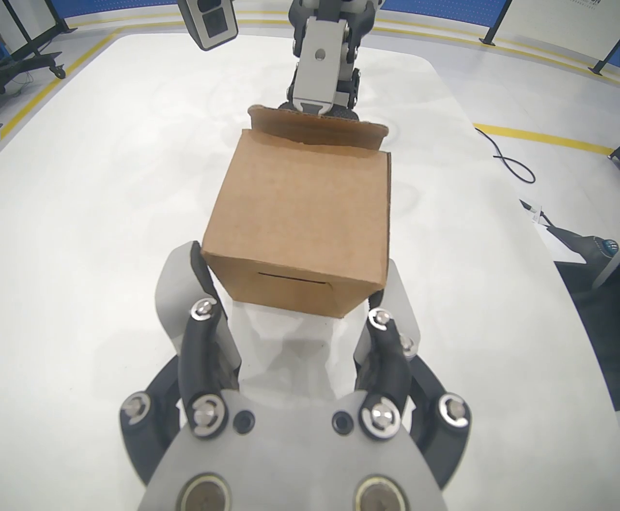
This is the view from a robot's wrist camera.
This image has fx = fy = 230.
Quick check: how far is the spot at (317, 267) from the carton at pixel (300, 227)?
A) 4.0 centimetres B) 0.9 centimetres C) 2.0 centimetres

C) 2.0 centimetres

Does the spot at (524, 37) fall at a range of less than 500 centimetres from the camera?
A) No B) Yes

B) Yes

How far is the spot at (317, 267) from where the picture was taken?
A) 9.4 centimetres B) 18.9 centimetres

A) 9.4 centimetres

